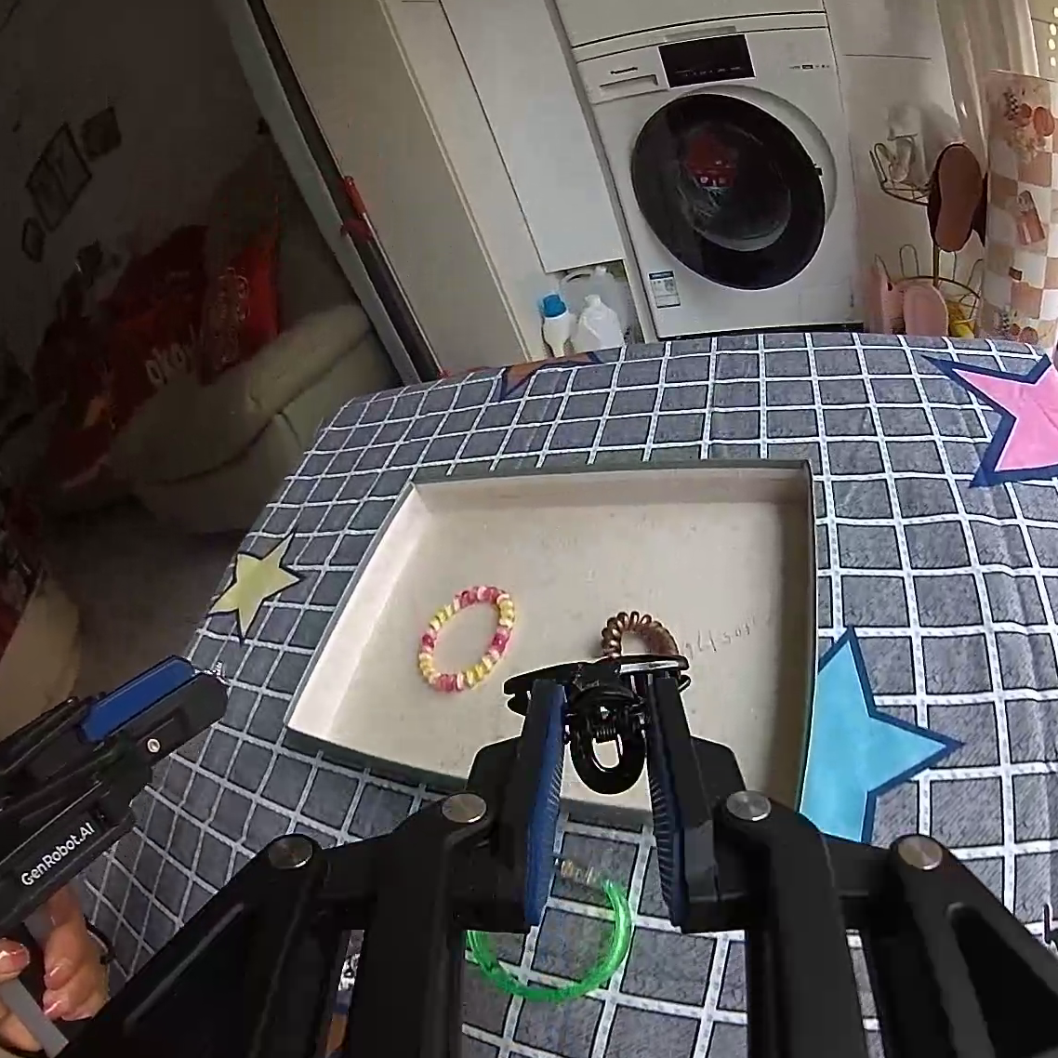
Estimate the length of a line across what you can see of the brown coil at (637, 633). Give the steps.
Actual span ≈ 3.6 cm
Edges: (601, 634), (670, 633)
Span in pixels = √((670 − 601)² + (634 − 633)²) = 69 px
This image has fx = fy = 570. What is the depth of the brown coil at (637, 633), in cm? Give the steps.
Distance = focal length × actual span ÷ span in pixels = 570 × 3.6 ÷ 69 = 29.7 cm
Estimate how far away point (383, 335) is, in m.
1.343
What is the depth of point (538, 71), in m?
0.983
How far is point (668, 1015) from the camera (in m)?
0.183
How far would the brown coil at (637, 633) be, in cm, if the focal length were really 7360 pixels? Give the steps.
Distance = focal length × actual span ÷ span in pixels = 7360 × 3.6 ÷ 69 = 384.0 cm
